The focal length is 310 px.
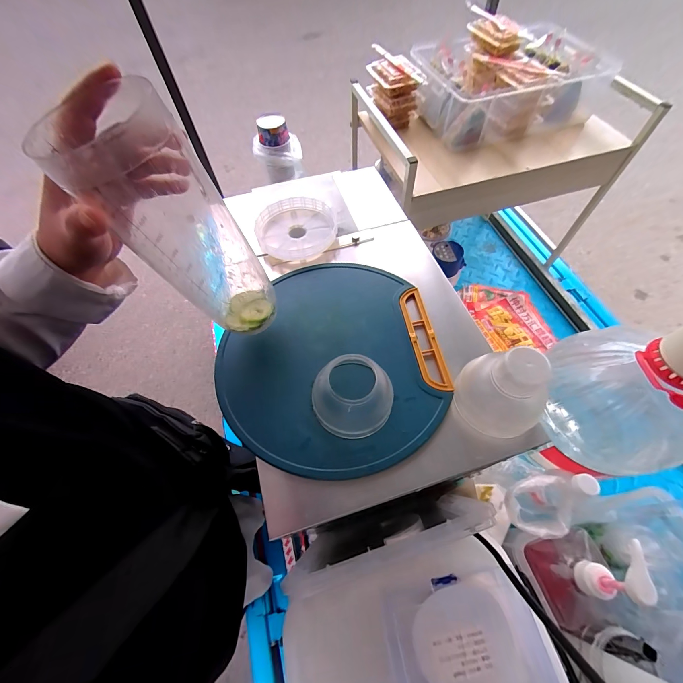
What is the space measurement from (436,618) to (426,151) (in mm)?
820

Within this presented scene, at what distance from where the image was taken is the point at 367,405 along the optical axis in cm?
30.4

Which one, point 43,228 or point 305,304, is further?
point 305,304

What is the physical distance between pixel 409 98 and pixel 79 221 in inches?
26.90

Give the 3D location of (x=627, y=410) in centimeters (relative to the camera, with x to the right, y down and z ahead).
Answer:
(38.0, 9.2, 41.7)

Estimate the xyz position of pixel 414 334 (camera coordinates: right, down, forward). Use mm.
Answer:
(91, -9, 393)

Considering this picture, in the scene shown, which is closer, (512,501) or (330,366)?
(330,366)

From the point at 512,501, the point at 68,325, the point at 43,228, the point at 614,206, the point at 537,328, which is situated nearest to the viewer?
the point at 43,228

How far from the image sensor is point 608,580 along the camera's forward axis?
0.408m

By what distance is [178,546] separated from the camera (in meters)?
0.257

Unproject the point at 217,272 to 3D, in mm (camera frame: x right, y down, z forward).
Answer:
(-141, -78, 358)

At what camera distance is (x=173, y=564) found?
0.792 feet

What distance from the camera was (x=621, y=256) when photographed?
157.9 centimetres

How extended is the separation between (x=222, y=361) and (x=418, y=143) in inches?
26.04

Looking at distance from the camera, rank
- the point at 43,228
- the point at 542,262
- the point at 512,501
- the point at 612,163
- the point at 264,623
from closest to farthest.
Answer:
the point at 43,228 < the point at 512,501 < the point at 264,623 < the point at 612,163 < the point at 542,262

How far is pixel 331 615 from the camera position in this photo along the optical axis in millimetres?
380

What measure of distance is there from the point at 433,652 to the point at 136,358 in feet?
5.107

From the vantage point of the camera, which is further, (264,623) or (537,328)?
(537,328)

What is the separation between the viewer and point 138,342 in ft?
4.878

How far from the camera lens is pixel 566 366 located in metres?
0.482

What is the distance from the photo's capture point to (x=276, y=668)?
537mm

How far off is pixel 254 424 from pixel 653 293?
193.1 cm

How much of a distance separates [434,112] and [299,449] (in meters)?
0.725
